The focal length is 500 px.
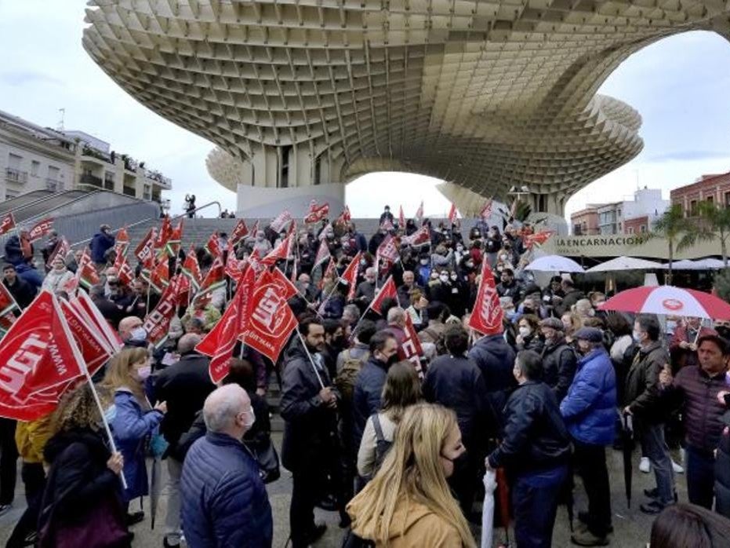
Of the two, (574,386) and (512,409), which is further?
(574,386)

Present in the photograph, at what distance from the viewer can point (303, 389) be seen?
12.9ft

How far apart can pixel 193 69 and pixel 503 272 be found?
2482 cm

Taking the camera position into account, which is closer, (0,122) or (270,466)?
(270,466)

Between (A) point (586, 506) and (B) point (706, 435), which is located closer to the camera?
(B) point (706, 435)

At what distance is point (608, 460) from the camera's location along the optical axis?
5961 mm

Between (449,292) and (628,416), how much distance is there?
22.0ft

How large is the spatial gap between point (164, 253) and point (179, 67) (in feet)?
71.2

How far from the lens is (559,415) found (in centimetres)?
344

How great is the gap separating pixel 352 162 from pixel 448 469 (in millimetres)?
38107

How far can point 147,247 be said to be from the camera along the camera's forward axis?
468 inches

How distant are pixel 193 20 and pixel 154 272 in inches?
811

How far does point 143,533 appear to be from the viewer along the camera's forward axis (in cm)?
453

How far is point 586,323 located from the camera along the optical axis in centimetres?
520

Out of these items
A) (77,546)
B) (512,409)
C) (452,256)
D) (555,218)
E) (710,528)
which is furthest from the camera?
(555,218)

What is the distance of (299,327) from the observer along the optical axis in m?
4.55

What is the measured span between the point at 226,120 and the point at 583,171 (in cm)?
3309

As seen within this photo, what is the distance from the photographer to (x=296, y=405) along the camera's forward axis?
152 inches

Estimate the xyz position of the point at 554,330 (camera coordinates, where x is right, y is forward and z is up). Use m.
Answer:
(1.87, 4.84, -0.56)

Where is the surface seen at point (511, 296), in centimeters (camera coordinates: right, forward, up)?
(336, 1133, -51)

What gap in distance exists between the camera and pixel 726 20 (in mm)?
21122

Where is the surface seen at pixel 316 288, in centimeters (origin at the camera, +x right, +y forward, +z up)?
(-115, 1215, -35)

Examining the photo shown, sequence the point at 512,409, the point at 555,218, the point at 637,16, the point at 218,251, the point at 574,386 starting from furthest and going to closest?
the point at 555,218, the point at 637,16, the point at 218,251, the point at 574,386, the point at 512,409
